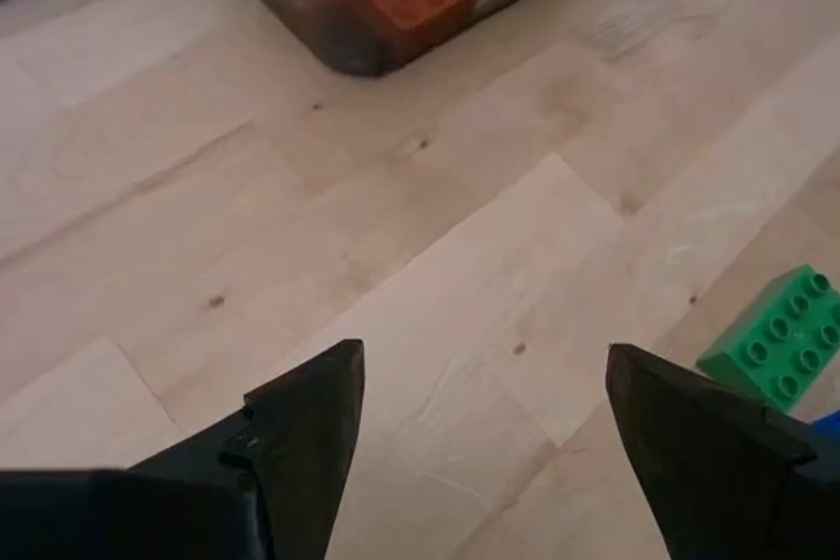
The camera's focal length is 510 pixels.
Q: How far forward must the end effector still travel before its fingertips draw level with the green block?
[A] 28 cm [B] 15 cm [C] 52 cm [D] 8 cm
A: D
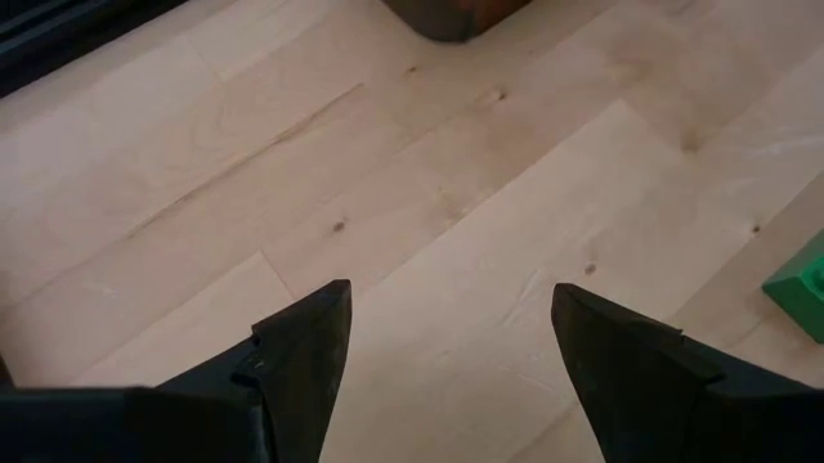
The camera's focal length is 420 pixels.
Q: How far forward must the end effector still travel before its fingertips draw level with the green block?
[A] 3 cm [B] 4 cm [C] 10 cm [D] 7 cm
A: D
